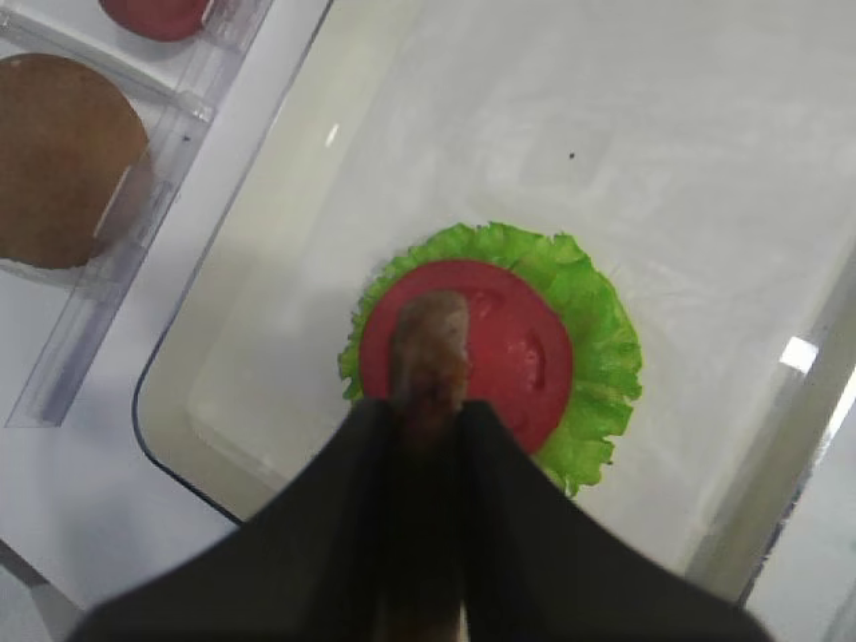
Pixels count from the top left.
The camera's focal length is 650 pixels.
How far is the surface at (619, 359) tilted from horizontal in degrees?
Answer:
8
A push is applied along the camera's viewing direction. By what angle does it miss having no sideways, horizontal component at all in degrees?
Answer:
18
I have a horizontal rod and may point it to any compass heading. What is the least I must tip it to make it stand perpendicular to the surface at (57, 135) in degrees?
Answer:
5
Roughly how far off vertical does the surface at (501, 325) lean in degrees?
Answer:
86
